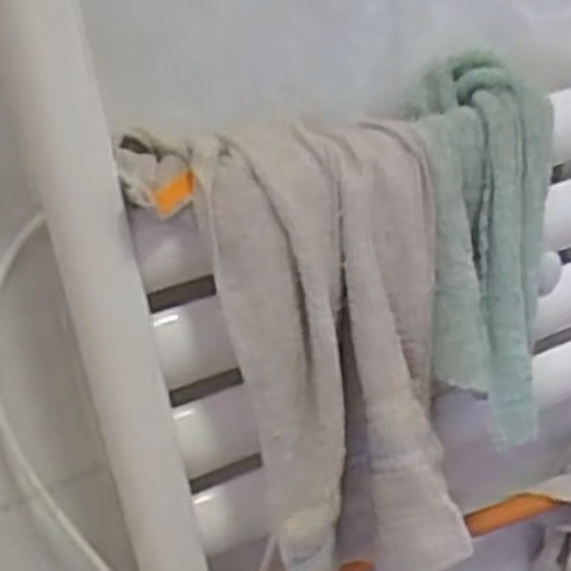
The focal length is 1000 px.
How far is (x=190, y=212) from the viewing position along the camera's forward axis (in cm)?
58.1

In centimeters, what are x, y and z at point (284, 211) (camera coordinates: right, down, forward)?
(0.0, -4.3, 59.1)

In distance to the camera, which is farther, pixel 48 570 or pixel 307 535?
pixel 48 570

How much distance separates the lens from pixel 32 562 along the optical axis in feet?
2.212

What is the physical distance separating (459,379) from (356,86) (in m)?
0.215

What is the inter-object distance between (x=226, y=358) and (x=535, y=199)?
0.760ft

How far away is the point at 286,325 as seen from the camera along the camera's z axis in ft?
1.943

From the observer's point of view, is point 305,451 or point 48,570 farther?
point 48,570

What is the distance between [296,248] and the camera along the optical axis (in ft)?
1.940

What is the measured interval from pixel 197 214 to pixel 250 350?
0.084m

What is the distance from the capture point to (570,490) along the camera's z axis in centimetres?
82.6

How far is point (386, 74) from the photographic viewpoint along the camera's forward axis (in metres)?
0.707

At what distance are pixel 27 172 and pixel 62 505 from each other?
21.3cm

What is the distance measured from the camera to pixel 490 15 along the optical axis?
0.734 m

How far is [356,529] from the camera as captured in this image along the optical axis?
68.4 cm

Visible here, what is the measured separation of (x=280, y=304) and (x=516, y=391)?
0.604 ft

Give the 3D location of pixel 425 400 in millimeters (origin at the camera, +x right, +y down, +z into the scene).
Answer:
(96, 78, 675)

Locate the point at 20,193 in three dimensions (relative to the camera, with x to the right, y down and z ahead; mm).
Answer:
(-155, -53, 602)

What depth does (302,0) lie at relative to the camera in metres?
0.658
